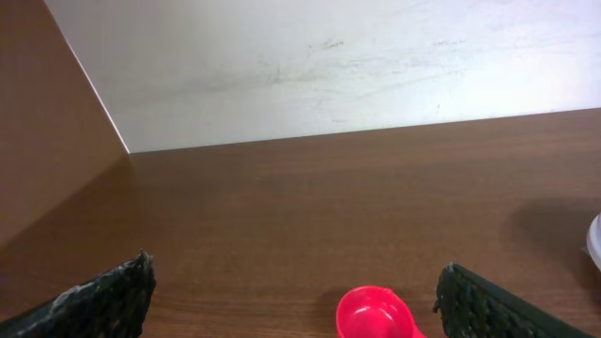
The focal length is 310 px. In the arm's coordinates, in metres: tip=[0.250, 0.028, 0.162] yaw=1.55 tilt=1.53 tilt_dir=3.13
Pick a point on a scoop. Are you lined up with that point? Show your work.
Scoop: pixel (374, 315)
Going straight down, the gripper lands: below the picture
Gap right in the picture ≈ 0.033 m
Gap up in the picture ≈ 0.101 m
Picture right, in the arm's axes = (cos(yaw), sin(yaw)) = (cos(1.55), sin(1.55)) = (0.021, 1.000)
Picture up, in the arm's axes = (-sin(yaw), cos(yaw)) = (-1.000, 0.021)
Move = gap right × picture right + gap up × picture up = 0.033 × (0.021, 1.000) + 0.101 × (-1.000, 0.021) = (-0.100, 0.035) m
New position = tip + move = (0.250, 0.028) + (-0.100, 0.035) = (0.150, 0.063) m
Length of the move = √((-0.100)² + 0.035²) = 0.106 m
Lined up (within 0.02 m)? 0.106 ≥ 0.02, so no
